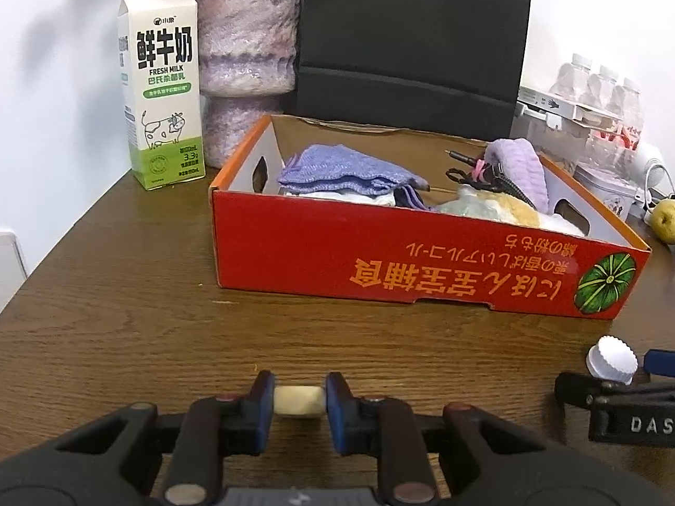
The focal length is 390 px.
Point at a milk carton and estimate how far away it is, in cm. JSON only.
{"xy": [162, 109], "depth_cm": 34.9}
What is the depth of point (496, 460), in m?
0.07
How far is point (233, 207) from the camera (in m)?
0.22
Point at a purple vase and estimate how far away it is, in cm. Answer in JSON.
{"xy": [247, 62], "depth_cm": 35.3}
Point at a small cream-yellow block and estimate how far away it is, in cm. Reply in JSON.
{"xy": [298, 400], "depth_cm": 14.2}
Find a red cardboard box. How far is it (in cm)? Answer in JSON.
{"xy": [409, 261], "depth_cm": 23.0}
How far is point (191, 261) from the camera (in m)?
0.28
